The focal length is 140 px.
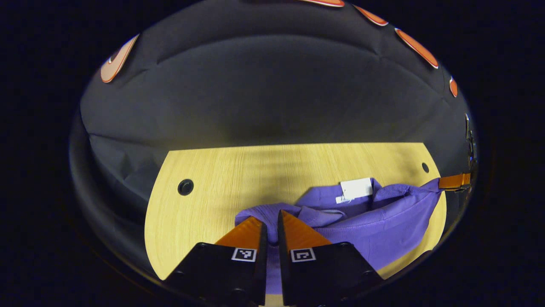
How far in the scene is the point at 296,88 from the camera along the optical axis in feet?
0.784

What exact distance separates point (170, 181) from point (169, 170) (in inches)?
1.83

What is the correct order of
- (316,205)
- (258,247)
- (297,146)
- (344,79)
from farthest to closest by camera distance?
1. (297,146)
2. (316,205)
3. (344,79)
4. (258,247)

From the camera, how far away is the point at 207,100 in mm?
259

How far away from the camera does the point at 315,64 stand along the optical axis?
0.553 feet

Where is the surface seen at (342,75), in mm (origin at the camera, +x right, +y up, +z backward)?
(125, 163, -178)

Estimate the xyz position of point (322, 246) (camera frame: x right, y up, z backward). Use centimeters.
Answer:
(3.4, -7.0, -6.9)

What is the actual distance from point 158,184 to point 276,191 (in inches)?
16.15

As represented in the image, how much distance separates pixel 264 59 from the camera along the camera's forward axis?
18.5cm

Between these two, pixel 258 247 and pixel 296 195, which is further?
pixel 296 195

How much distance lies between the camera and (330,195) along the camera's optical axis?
10.51 inches

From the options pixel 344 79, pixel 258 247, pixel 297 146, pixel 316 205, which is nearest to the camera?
pixel 258 247

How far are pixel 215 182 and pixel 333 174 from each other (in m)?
0.310

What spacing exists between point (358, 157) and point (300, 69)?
0.979 feet

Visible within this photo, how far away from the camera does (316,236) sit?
0.288 feet

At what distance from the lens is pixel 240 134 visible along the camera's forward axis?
0.356 metres

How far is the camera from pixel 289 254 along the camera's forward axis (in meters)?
0.066

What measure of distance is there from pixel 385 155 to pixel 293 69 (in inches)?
14.81

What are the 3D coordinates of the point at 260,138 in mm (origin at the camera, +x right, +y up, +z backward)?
(-32, 55, -370)

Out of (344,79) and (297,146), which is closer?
(344,79)

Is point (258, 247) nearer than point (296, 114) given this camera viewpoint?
Yes

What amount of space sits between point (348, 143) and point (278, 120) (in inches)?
8.83

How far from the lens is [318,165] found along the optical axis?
33.4cm
